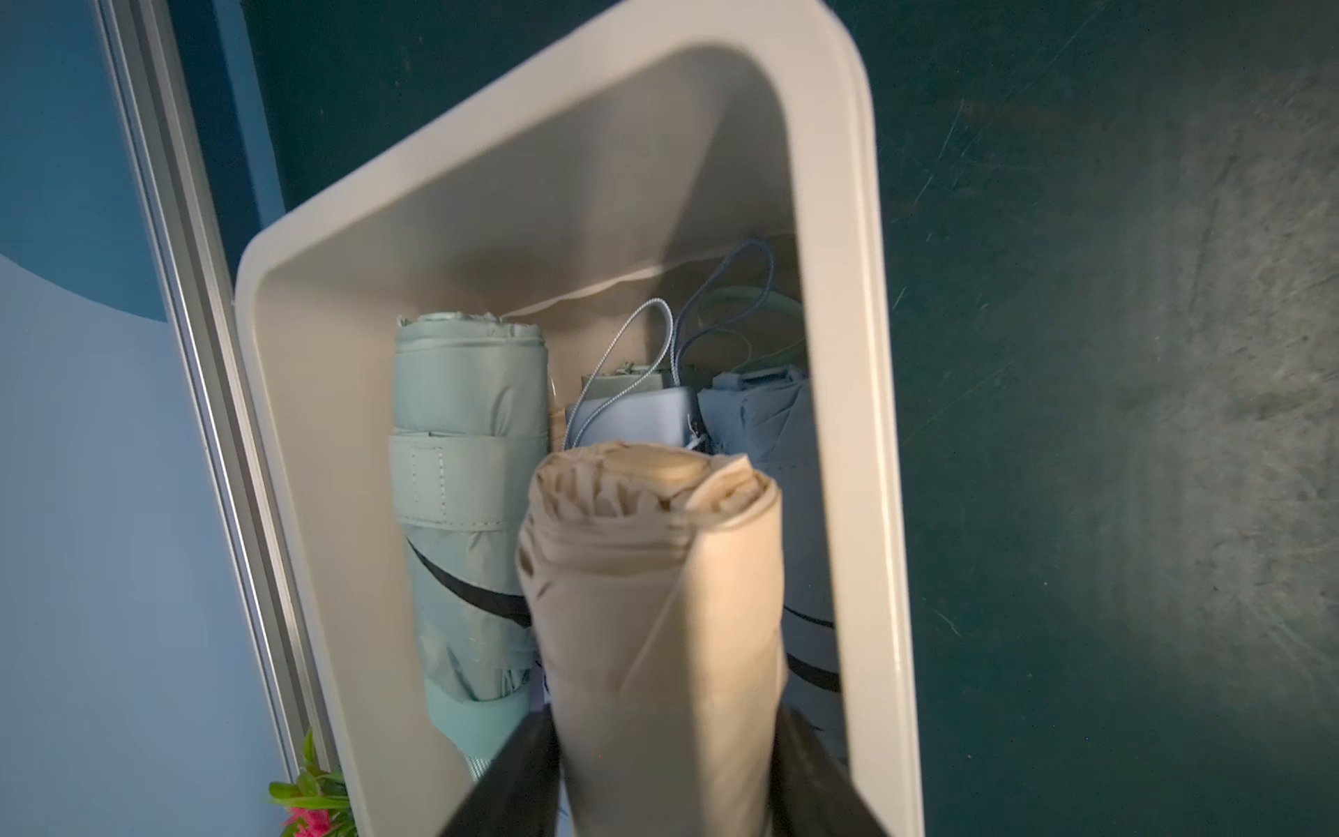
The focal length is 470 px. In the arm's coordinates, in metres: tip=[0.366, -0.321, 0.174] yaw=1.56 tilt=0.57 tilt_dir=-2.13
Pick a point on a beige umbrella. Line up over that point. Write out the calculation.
Beige umbrella: at (652, 615)
Where the gripper would land: (661, 717)
Error right in the image: about 0.009 m
Error up in the image: about 0.031 m
Image right, in the arm's axes = (cos(yaw), sin(yaw)) = (cos(1.56), sin(1.56)) = (0.011, 1.000)
Image up, in the arm's axes = (-sin(yaw), cos(yaw)) = (-1.000, 0.011)
Move = error right * image right + error up * image up = 0.009 * (0.011, 1.000) + 0.031 * (-1.000, 0.011) = (-0.031, 0.009) m
Target = tip + move = (0.366, -0.321) + (-0.031, 0.009) = (0.335, -0.312) m
Distance to move = sqrt((-0.031)^2 + 0.009^2) = 0.032 m
Lined up already (within 0.02 m)? 0.032 >= 0.02, so no
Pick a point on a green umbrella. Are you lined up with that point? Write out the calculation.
Green umbrella: at (471, 450)
Where the gripper would land: (661, 717)
Error right in the image: about -0.088 m
Error up in the image: about 0.039 m
Image right, in the arm's axes = (cos(yaw), sin(yaw)) = (cos(1.56), sin(1.56)) = (0.011, 1.000)
Image up, in the arm's axes = (-sin(yaw), cos(yaw)) = (-1.000, 0.011)
Move = error right * image right + error up * image up = -0.088 * (0.011, 1.000) + 0.039 * (-1.000, 0.011) = (-0.040, -0.088) m
Target = tip + move = (0.366, -0.321) + (-0.040, -0.088) = (0.326, -0.409) m
Distance to move = sqrt((-0.040)^2 + (-0.088)^2) = 0.097 m
Lined up (within 0.02 m)? 0.097 >= 0.02, so no
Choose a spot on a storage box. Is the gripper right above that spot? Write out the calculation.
Storage box: at (849, 363)
Where the gripper would land: (661, 717)
Error right in the image: about 0.029 m
Error up in the image: about 0.065 m
Image right, in the arm's axes = (cos(yaw), sin(yaw)) = (cos(1.56), sin(1.56)) = (0.011, 1.000)
Image up, in the arm's axes = (-sin(yaw), cos(yaw)) = (-1.000, 0.011)
Move = error right * image right + error up * image up = 0.029 * (0.011, 1.000) + 0.065 * (-1.000, 0.011) = (-0.065, 0.030) m
Target = tip + move = (0.366, -0.321) + (-0.065, 0.030) = (0.301, -0.291) m
Distance to move = sqrt((-0.065)^2 + 0.030^2) = 0.072 m
Lined up (within 0.02 m)? 0.072 >= 0.02, so no
